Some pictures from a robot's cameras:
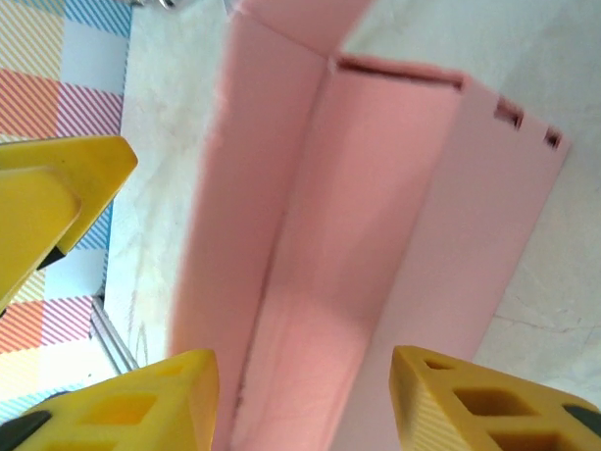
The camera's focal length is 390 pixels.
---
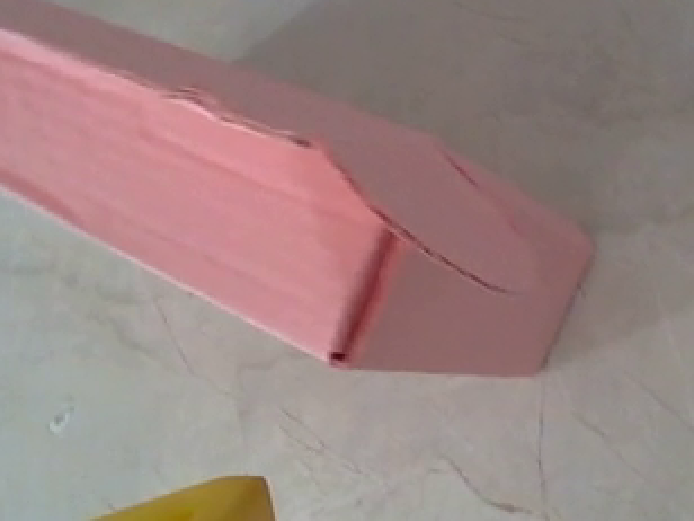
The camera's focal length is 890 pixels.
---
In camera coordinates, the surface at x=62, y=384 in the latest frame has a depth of 0.321 m.
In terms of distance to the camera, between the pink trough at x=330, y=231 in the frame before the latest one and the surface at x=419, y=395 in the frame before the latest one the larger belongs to the pink trough at x=330, y=231 in the frame before the latest one.
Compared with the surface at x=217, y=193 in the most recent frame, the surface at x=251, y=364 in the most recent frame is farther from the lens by 0.113 m.
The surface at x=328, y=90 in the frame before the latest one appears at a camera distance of 0.103 m.
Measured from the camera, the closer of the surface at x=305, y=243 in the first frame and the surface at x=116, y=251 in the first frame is the surface at x=305, y=243 in the first frame.
